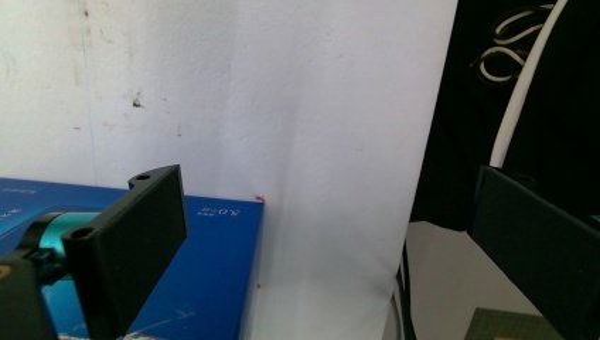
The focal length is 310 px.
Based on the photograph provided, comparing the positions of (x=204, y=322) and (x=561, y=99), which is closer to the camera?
(x=204, y=322)

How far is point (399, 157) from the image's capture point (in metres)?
0.279

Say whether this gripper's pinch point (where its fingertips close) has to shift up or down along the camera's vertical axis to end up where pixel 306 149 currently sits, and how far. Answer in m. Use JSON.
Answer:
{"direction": "up", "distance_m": 0.026}

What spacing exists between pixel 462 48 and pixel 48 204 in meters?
0.437

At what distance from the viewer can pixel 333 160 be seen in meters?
0.278

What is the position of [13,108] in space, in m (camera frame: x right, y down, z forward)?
(-0.242, -0.052, 0.257)

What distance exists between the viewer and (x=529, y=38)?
0.331 m

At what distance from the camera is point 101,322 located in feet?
0.209

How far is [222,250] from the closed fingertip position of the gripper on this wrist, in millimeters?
122

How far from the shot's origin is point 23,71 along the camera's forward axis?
0.816 ft

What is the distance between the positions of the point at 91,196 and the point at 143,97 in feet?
0.310

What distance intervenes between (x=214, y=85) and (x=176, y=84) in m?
0.032

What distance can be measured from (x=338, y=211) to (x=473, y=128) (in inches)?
8.06

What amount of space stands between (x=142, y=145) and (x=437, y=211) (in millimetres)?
354

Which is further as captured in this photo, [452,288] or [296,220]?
[452,288]

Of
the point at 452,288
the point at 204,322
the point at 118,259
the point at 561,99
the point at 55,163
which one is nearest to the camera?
the point at 118,259

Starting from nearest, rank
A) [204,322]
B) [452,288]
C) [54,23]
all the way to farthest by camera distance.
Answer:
[204,322], [54,23], [452,288]

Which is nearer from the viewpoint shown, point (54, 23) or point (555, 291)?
point (555, 291)

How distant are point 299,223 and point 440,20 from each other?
8.33 inches

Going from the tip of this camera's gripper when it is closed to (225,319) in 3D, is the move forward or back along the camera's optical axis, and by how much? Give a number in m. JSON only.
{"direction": "forward", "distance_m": 0.038}

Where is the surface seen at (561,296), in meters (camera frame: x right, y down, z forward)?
(0.059, 0.028, 0.068)

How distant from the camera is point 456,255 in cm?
107.8

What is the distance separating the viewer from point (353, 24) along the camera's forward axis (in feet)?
0.805

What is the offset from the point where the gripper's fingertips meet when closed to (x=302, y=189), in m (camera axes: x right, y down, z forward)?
(-0.008, 0.010, 0.172)

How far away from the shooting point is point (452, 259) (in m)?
1.083

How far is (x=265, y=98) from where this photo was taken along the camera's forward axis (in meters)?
0.260

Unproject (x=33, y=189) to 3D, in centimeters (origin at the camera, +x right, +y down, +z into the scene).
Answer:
(-22.5, 1.6, 25.7)
